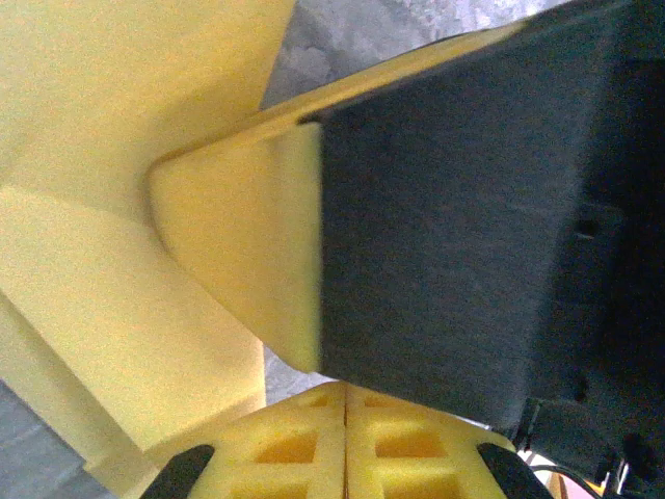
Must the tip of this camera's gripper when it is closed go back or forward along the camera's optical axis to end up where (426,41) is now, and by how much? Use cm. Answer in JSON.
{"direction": "forward", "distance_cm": 3.3}

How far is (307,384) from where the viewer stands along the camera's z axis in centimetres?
12.2

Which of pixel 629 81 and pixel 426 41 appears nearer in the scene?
pixel 629 81

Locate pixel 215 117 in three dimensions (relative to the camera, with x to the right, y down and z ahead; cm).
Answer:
(-2.4, -2.6, 8.0)

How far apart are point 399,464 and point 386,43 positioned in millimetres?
103

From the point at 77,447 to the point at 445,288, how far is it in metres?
0.073

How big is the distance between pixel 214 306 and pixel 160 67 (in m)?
0.048

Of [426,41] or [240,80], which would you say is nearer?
[240,80]

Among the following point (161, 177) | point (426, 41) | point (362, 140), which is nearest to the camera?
point (362, 140)

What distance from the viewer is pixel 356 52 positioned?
105mm

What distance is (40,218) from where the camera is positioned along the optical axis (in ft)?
0.204

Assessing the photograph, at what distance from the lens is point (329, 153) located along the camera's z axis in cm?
4.6

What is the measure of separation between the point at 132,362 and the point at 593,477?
0.351m

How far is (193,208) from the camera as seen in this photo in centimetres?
6.2

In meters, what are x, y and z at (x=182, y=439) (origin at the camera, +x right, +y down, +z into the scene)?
(-0.035, 0.043, 0.092)

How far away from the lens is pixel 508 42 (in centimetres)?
4.2

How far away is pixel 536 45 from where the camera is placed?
0.136 feet

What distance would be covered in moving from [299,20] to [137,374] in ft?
0.270

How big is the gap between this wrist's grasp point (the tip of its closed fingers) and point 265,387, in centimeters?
2.6

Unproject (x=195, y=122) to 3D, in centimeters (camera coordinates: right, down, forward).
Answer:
(-2.7, -2.4, 7.7)

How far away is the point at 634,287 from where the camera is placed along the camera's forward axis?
5.9 centimetres

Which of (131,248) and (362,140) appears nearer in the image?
(362,140)

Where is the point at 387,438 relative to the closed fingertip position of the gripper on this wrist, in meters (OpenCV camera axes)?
(0.007, -0.002, -0.023)

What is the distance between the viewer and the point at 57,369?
0.069 m

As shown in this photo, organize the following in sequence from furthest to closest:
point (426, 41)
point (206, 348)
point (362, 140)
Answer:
point (426, 41)
point (206, 348)
point (362, 140)

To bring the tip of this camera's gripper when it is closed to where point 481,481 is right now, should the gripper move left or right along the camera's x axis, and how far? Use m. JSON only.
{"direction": "right", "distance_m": 0.018}
